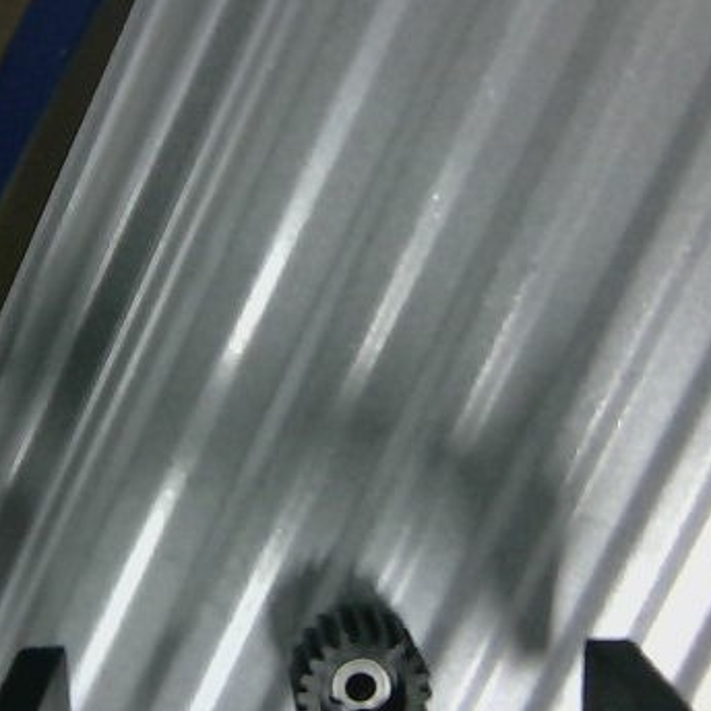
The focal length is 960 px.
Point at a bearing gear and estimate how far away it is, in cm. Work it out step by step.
Location: (358, 666)
Opposite edges: (292, 682), (428, 682)
Apparent span = 428 - 292 = 136 px
True span ~ 2.1 cm
Depth = focal length * true span / apparent span = 960 * 2.1 / 136 = 14.8 cm
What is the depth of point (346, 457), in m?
0.156
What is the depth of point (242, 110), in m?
0.152
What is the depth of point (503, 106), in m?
0.151
